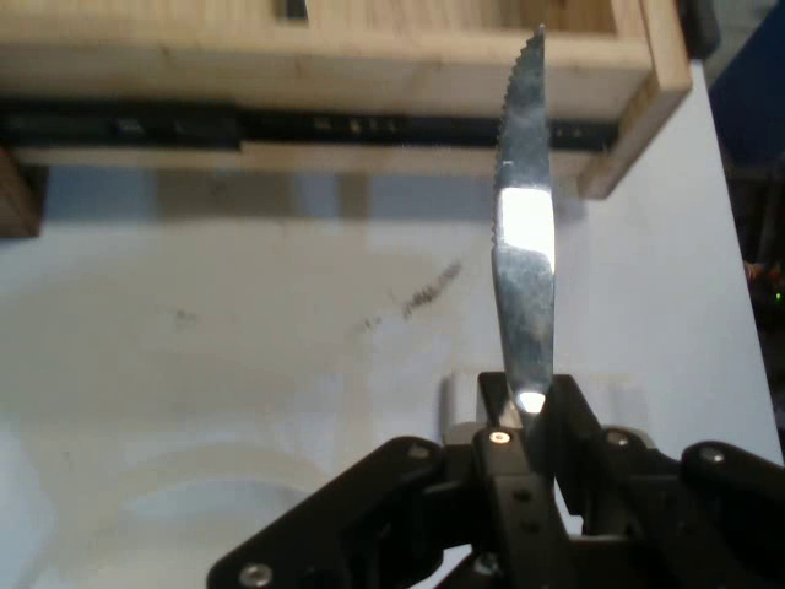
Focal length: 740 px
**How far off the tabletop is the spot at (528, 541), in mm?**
256

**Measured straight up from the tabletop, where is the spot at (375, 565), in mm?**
232

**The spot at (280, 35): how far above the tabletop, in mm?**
112

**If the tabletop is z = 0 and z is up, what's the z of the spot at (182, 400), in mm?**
0

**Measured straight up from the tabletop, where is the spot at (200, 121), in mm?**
69

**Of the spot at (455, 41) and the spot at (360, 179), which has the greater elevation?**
spot at (455, 41)

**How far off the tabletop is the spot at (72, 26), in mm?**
114

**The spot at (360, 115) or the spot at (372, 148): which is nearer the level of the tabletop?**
spot at (372, 148)

